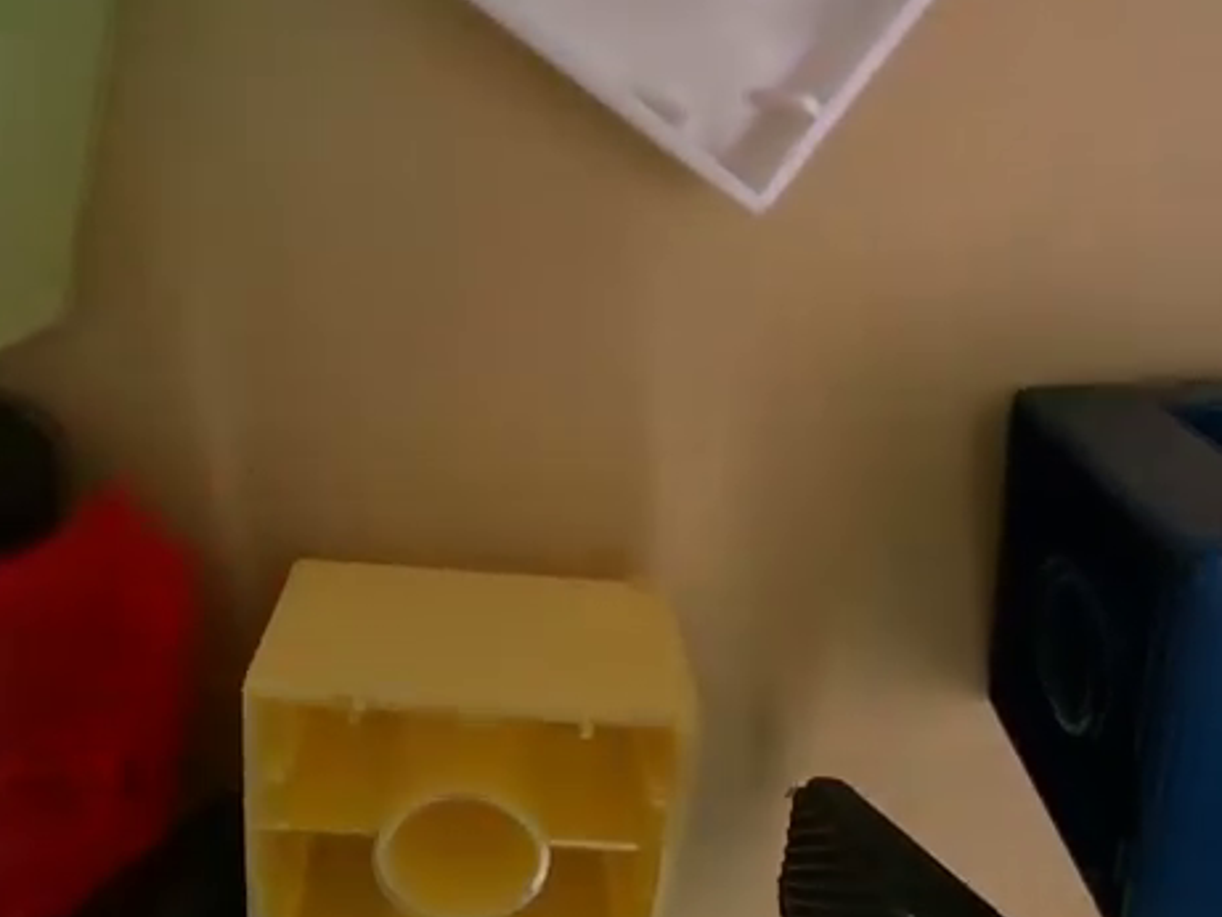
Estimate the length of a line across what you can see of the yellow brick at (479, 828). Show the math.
Physical span ≈ 3.1 cm
Endpoints: (250, 828), (679, 828)
Span in pixels = 679 - 250 = 429 px
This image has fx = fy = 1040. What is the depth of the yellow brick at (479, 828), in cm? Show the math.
Depth = focal length × physical span / span in pixels = 1040 × 3.1 / 429 = 7.5 cm
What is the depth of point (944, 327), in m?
0.085
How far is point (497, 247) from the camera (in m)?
0.083
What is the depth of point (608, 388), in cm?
8.8
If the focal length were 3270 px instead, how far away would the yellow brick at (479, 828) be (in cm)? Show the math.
Depth = focal length × physical span / span in pixels = 3270 × 3.1 / 429 = 23.6 cm
